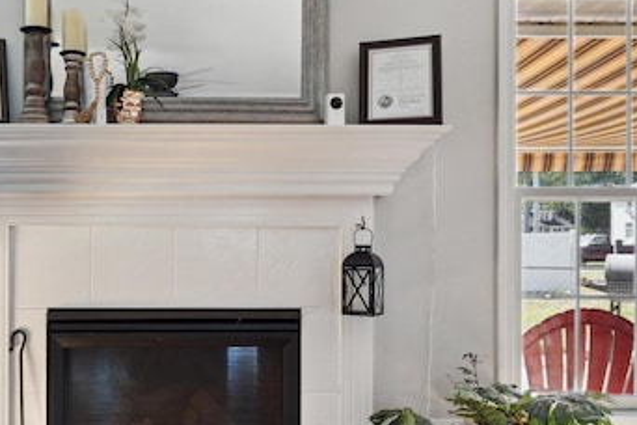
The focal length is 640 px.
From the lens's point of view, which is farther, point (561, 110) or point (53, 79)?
point (561, 110)

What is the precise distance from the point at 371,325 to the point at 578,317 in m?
0.85

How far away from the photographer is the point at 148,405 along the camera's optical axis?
2.24 meters

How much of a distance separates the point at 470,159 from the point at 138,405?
154 cm

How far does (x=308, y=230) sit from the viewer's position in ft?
7.74

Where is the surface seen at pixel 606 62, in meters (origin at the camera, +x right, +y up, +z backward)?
(1.09, 0.57, -2.75)

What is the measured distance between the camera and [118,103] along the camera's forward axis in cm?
219

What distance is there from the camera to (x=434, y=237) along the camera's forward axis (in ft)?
8.17

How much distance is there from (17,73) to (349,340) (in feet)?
5.13

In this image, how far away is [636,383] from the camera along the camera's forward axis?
8.74 feet

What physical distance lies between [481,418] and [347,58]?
1.35 metres

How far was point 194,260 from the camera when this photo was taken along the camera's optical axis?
2.28 m

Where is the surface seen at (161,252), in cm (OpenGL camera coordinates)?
(-57, -15, -225)

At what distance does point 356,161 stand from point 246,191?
0.39 meters

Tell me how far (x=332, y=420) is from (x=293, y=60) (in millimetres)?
1333

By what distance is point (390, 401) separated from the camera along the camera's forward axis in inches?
94.9

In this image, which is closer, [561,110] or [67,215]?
[67,215]

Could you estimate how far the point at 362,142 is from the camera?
87.9 inches

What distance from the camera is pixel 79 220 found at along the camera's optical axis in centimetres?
220

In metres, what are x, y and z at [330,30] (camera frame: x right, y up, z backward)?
(0.03, 0.67, -2.46)

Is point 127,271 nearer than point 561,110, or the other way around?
point 127,271
